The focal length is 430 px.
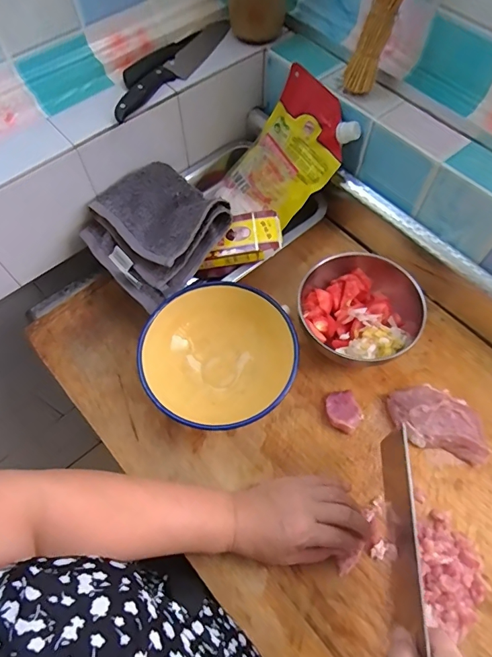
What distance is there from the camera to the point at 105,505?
343 mm

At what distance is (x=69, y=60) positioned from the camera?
0.525m

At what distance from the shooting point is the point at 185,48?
1.872ft

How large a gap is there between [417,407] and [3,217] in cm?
52.4

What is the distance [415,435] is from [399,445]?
0.022m

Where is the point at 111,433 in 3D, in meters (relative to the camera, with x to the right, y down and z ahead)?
(-0.162, 0.126, 0.515)

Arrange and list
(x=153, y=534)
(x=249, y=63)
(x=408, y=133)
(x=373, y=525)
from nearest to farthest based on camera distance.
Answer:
(x=153, y=534) → (x=373, y=525) → (x=408, y=133) → (x=249, y=63)

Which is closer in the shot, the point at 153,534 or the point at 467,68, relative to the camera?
the point at 153,534

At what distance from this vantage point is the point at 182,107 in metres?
0.557

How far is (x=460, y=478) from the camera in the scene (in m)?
0.480

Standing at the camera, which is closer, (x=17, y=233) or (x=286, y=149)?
(x=17, y=233)

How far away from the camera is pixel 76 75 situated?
1.751 ft

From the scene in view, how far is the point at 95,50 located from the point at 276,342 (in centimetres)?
42.9

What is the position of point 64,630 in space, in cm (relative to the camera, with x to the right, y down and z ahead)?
(-9.0, 15.0, 21.2)

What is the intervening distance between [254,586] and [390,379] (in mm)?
281

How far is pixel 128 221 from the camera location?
543mm

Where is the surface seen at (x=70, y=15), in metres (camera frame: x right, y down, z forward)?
(-0.205, -0.366, 0.500)

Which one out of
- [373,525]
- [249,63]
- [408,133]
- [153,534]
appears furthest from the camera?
[249,63]

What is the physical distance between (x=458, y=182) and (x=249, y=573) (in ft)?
1.575

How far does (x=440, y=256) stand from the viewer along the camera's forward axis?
54.2 centimetres

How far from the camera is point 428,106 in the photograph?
524 millimetres

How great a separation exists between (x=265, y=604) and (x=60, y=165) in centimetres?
52.9

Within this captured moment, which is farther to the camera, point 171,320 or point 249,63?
point 249,63
